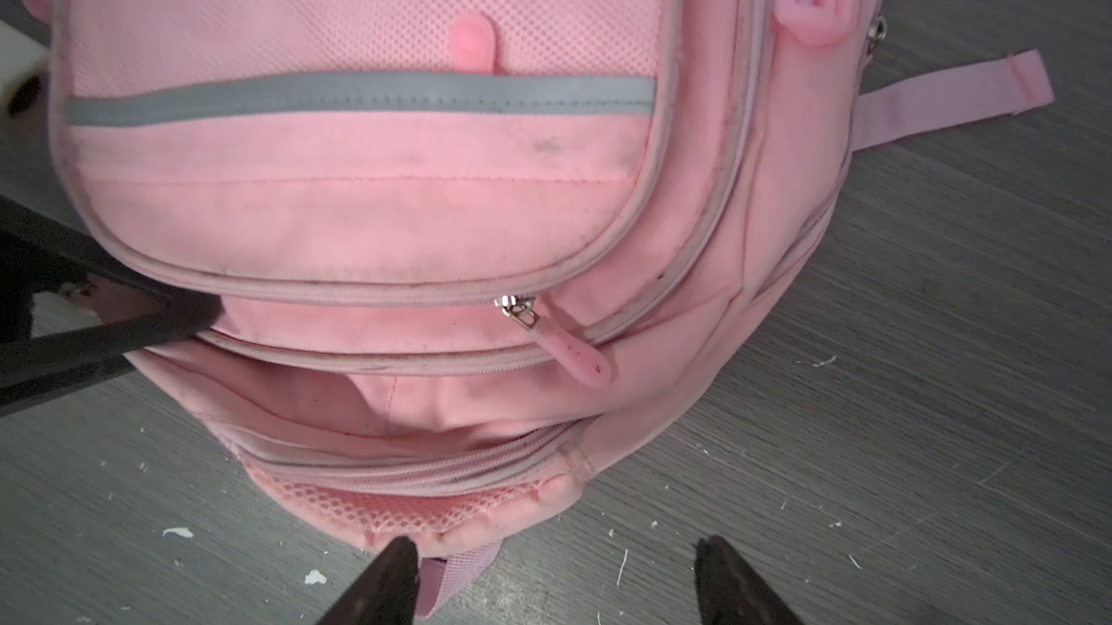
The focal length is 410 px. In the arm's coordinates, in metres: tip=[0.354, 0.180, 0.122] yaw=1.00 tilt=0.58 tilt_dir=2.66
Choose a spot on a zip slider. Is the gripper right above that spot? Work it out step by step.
Zip slider: at (576, 355)
Spot straight below the gripper: (595, 458)
Gap right in the picture ~ -0.005 m
Gap up in the picture ~ 0.044 m
Picture right, in the arm's axes = (cos(yaw), sin(yaw)) = (cos(1.00), sin(1.00)) = (0.540, 0.841)
Picture up, in the arm's axes = (-sin(yaw), cos(yaw)) = (-0.841, 0.540)
Move = gap right * picture right + gap up * picture up = -0.005 * (0.540, 0.841) + 0.044 * (-0.841, 0.540) = (-0.040, 0.020) m
Target = tip + move = (0.354, 0.180) + (-0.040, 0.020) = (0.314, 0.200) m
Distance to move = sqrt((-0.040)**2 + 0.020**2) = 0.045 m
Lined up (within 0.02 m)? 0.045 >= 0.02, so no
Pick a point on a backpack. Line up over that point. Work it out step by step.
Backpack: at (490, 174)
Spot straight below the gripper: (595, 458)
Gap right in the picture ~ -0.027 m
Gap up in the picture ~ 0.088 m
Picture right, in the arm's axes = (cos(yaw), sin(yaw)) = (cos(1.00), sin(1.00)) = (0.540, 0.841)
Picture up, in the arm's axes = (-sin(yaw), cos(yaw)) = (-0.841, 0.540)
Move = gap right * picture right + gap up * picture up = -0.027 * (0.540, 0.841) + 0.088 * (-0.841, 0.540) = (-0.089, 0.025) m
Target = tip + move = (0.354, 0.180) + (-0.089, 0.025) = (0.265, 0.205) m
Distance to move = sqrt((-0.089)**2 + 0.025**2) = 0.092 m
Lined up before moving (within 0.02 m)? 0.092 >= 0.02, so no
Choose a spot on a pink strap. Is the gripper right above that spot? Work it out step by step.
Pink strap: at (995, 88)
Spot straight below the gripper: (595, 458)
Gap right in the picture ~ 0.199 m
Gap up in the picture ~ 0.171 m
Picture right, in the arm's axes = (cos(yaw), sin(yaw)) = (cos(1.00), sin(1.00)) = (0.540, 0.841)
Picture up, in the arm's axes = (-sin(yaw), cos(yaw)) = (-0.841, 0.540)
Move = gap right * picture right + gap up * picture up = 0.199 * (0.540, 0.841) + 0.171 * (-0.841, 0.540) = (-0.036, 0.260) m
Target = tip + move = (0.354, 0.180) + (-0.036, 0.260) = (0.318, 0.440) m
Distance to move = sqrt((-0.036)**2 + 0.260**2) = 0.262 m
Lined up (within 0.02 m)? 0.262 >= 0.02, so no
